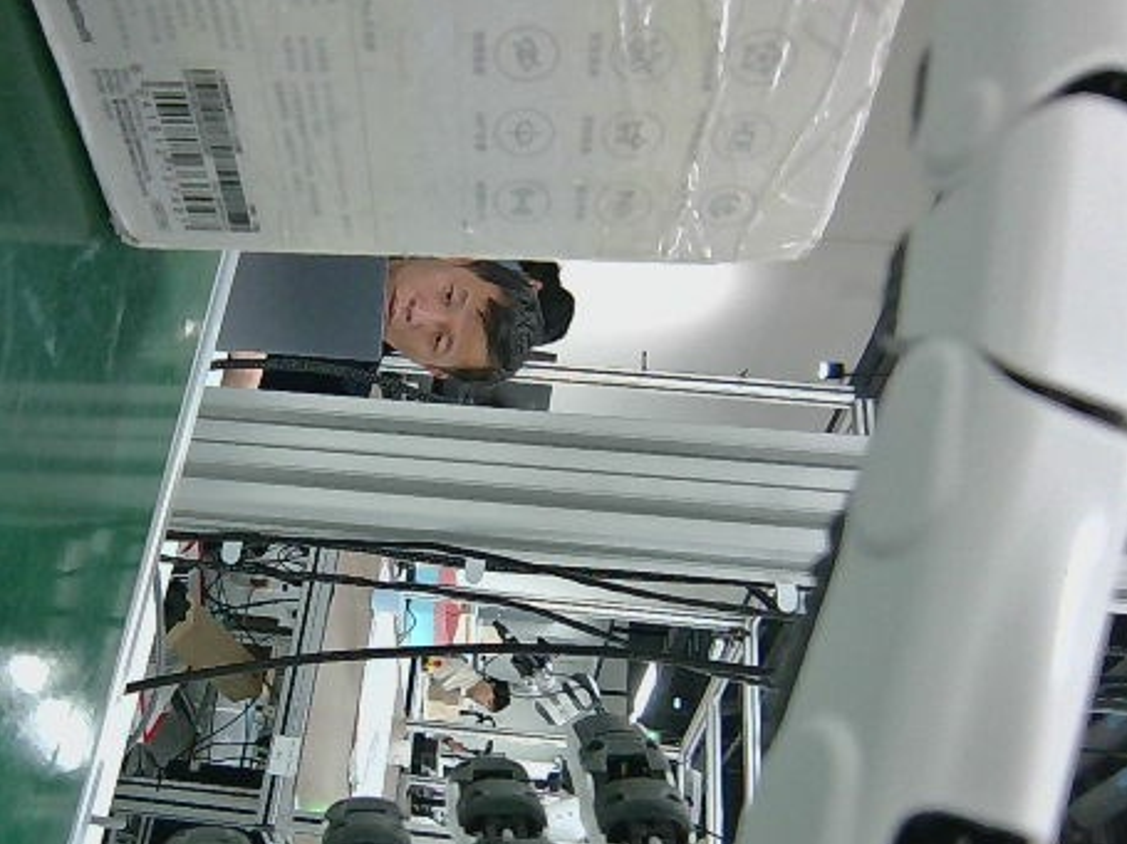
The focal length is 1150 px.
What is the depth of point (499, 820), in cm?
20.8
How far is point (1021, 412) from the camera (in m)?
0.071
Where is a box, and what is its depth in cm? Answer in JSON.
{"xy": [320, 102], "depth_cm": 22.4}
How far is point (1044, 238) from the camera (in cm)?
7.4
